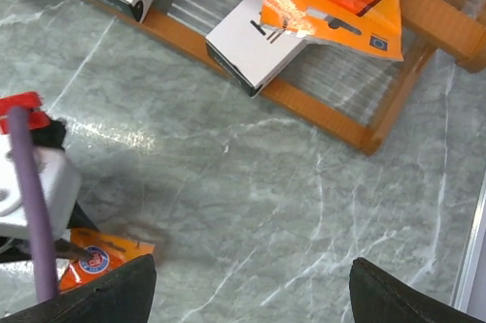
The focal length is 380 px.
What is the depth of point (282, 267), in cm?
37.9
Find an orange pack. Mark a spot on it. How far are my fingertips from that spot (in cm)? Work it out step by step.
Where the fingertips would meet: at (249, 265), depth: about 14.9 cm
Orange pack: at (360, 18), depth: about 18.7 cm
Ahead = object depth - fingertip depth = 18.7 - 14.9 = 3.8 cm
Right of the fingertips: about 5.3 cm
Down from the fingertips: about -11.7 cm
Total distance = sqrt(ahead^2 + right^2 + down^2) = sqrt(3.8^2 + 5.3^2 + (-11.7)^2) = 13.4 cm
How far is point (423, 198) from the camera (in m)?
0.386
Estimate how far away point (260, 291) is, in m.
0.378
